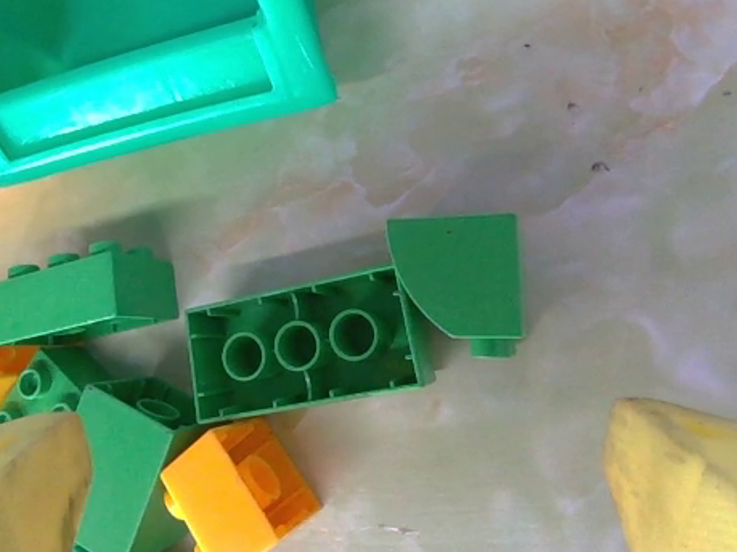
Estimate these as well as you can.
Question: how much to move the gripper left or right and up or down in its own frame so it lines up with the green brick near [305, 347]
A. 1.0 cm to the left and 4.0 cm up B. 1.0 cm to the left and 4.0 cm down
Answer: B

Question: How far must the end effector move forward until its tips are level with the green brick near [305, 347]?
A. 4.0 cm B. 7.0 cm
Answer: B

